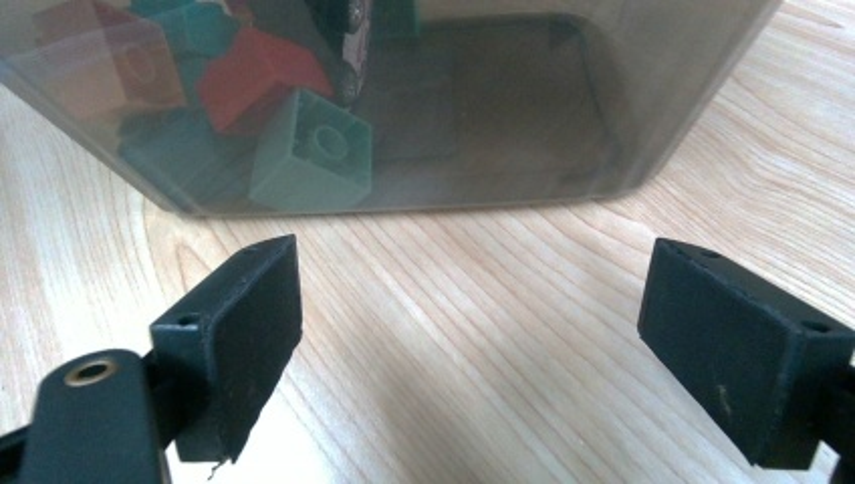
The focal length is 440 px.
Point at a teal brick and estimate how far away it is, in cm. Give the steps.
Location: (313, 156)
Endpoints: (259, 150), (370, 150)
Span in the image = 370 - 259 = 111 px
Actual span ≈ 3.3 cm
Depth = focal length * actual span / span in the image = 440 * 3.3 / 111 = 13.1 cm
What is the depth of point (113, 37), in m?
0.097
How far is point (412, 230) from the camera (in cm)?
15.6
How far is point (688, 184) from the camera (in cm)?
15.7
